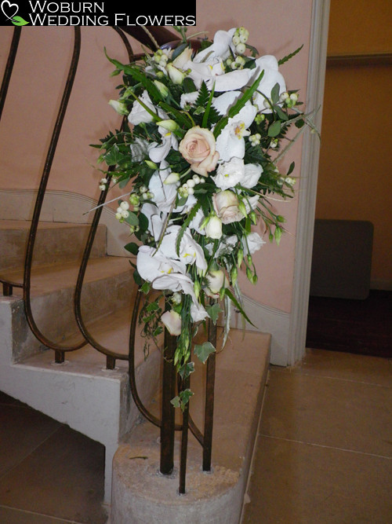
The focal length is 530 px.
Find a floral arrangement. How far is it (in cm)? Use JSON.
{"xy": [198, 175], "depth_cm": 87.5}
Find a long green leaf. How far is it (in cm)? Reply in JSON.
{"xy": [237, 105], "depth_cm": 82.0}
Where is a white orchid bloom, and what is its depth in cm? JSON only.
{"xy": [217, 75], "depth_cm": 84.6}
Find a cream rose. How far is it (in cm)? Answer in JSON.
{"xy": [199, 150], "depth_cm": 81.0}
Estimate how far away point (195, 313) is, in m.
0.946
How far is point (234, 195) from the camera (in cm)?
85.6
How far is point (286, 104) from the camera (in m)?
0.920
